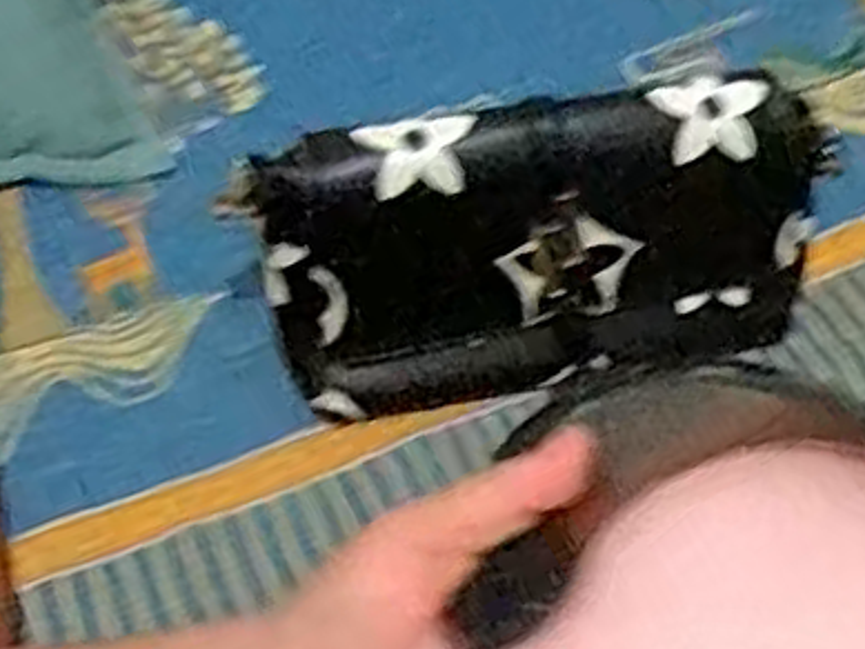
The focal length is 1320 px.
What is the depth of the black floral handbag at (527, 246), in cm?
67.2
